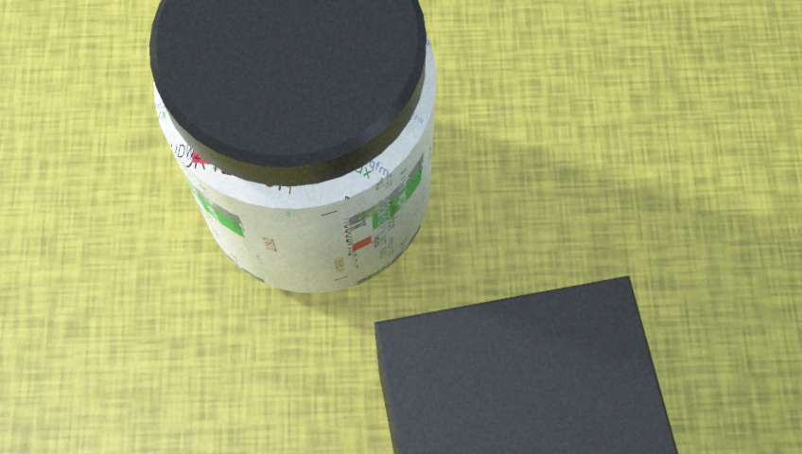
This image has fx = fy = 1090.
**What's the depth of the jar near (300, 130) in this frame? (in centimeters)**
It's roughly 24.1 cm from the lens.

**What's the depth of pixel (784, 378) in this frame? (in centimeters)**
It's roughly 31.7 cm from the lens.

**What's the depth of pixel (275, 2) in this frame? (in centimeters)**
It's roughly 25.2 cm from the lens.

